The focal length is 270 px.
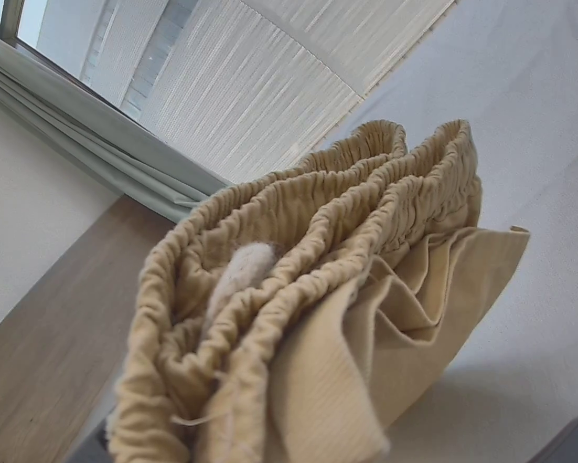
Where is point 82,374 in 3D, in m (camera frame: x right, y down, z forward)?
(-0.595, 0.462, 0.623)

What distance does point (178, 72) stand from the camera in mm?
892

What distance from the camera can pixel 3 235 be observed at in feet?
2.071

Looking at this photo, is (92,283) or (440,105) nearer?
(440,105)

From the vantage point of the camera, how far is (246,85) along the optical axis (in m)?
0.914

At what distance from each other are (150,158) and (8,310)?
2.579 ft

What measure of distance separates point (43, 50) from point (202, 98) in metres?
0.928

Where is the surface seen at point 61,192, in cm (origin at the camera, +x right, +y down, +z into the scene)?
(-96.5, -15.7, 89.4)

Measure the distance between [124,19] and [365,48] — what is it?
93.1 cm

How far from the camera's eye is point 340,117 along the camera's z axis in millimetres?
967

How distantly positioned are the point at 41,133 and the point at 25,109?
150mm

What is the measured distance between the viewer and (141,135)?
92.4cm

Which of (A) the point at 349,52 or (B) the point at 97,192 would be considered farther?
(B) the point at 97,192

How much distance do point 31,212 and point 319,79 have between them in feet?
4.024

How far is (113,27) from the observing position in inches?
30.31

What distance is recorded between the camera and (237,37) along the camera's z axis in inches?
32.17

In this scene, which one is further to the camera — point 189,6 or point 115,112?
point 115,112

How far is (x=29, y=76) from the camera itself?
706 millimetres

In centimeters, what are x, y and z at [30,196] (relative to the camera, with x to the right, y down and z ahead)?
(-104.1, -13.2, 77.6)

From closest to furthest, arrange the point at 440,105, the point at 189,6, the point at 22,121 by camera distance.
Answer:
the point at 440,105 → the point at 189,6 → the point at 22,121

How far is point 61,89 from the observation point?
2.544 feet

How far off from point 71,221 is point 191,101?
28.04 inches

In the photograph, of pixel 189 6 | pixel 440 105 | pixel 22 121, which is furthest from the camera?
pixel 22 121
